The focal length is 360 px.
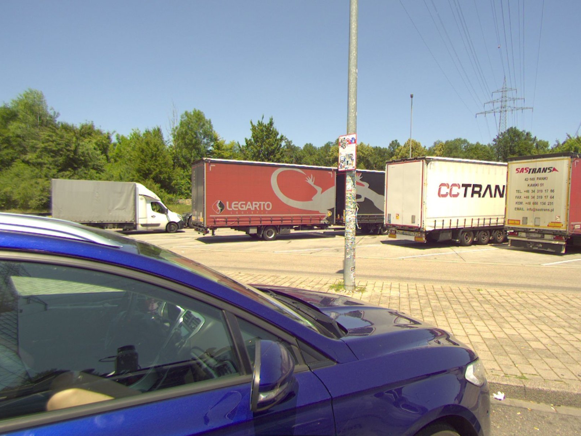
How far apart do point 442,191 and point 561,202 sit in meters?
4.51

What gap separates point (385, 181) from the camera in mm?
17554

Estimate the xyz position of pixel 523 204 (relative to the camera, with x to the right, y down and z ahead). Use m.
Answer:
(10.19, -0.57, 15.28)

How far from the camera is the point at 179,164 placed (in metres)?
45.6

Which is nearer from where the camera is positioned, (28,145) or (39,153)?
(39,153)

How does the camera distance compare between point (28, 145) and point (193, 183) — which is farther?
point (28, 145)

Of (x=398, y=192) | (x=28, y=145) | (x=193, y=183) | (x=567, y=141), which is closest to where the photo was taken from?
(x=398, y=192)

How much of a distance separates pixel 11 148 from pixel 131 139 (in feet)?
42.2

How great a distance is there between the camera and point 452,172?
16435mm

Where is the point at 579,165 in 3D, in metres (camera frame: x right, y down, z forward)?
(11.80, -2.04, 14.20)

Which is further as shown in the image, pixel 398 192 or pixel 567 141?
pixel 567 141

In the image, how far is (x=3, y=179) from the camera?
1371 inches

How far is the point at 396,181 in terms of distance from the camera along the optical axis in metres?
16.9

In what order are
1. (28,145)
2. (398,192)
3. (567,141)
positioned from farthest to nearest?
1. (28,145)
2. (567,141)
3. (398,192)

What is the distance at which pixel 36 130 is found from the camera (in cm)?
3680

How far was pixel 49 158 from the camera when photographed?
36619mm

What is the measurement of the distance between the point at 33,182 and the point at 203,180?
21.0 meters

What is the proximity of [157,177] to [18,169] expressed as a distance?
42.6ft

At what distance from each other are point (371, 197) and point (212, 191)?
10237 millimetres

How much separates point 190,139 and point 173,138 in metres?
6.02

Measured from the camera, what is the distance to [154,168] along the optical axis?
36.7m

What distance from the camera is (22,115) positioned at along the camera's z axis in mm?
40337

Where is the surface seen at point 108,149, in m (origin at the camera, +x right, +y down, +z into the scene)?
(-22.15, -7.99, 44.37)
